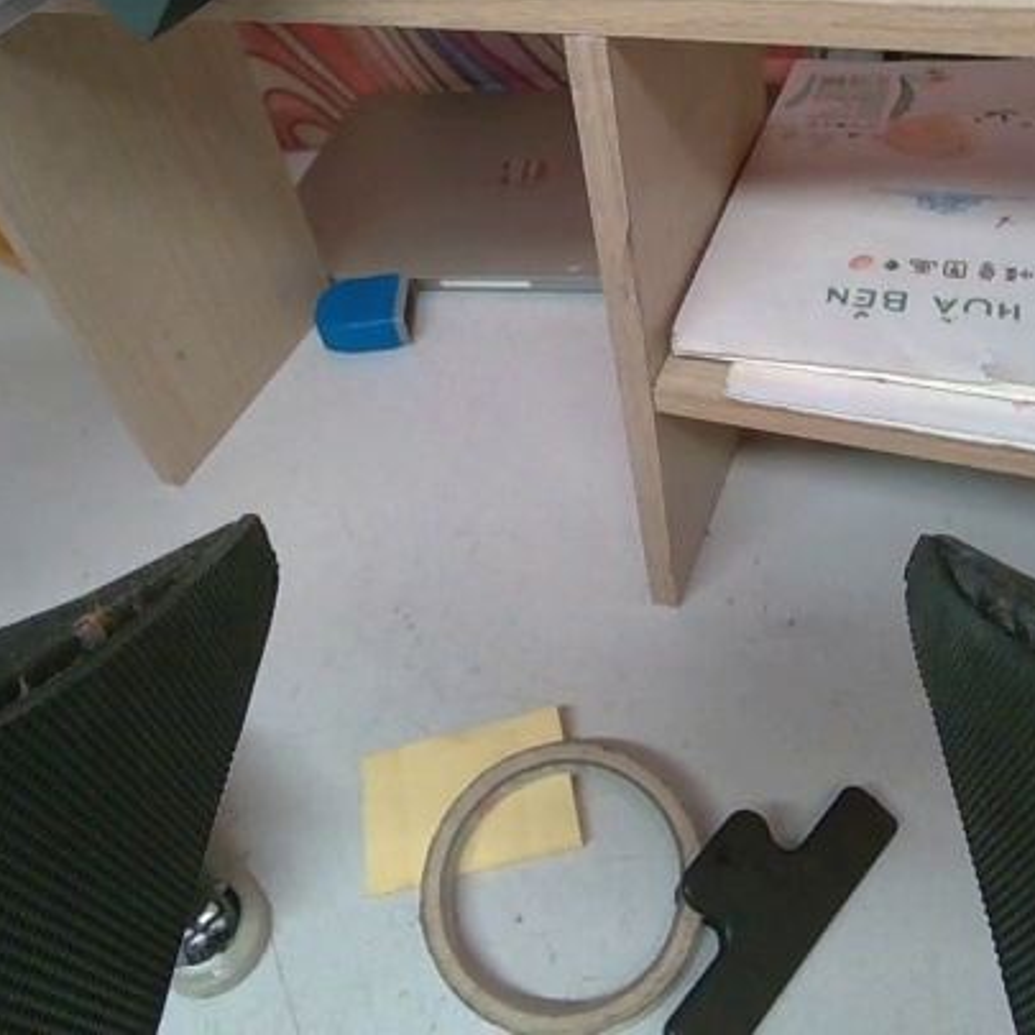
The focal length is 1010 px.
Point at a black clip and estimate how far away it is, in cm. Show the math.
Pixel: (770, 900)
Edge pixels: (696, 862), (812, 945)
Size in the image = √((812 − 696)² + (945 − 862)²) = 143 px
Actual size ≈ 4.3 cm
Depth = focal length × actual size ÷ size in the image = 1010 × 4.3 ÷ 143 = 30.4 cm
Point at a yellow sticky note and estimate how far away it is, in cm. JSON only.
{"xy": [412, 780], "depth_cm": 36.8}
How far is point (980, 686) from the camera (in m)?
0.122
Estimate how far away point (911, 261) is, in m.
0.325
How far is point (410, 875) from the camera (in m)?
0.345
